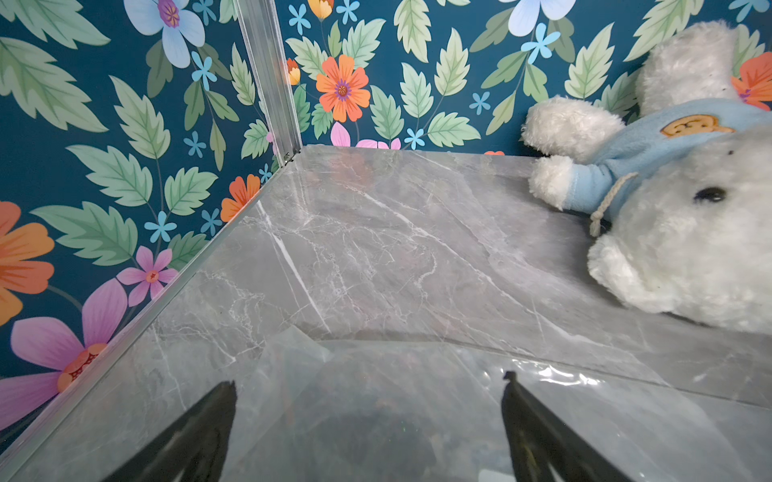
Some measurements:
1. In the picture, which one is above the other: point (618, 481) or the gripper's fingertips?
the gripper's fingertips
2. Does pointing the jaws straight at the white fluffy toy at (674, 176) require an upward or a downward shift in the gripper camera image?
up
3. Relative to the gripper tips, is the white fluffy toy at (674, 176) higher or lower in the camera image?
higher
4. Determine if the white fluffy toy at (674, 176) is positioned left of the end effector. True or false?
false
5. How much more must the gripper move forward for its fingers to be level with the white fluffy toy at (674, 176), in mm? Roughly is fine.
125
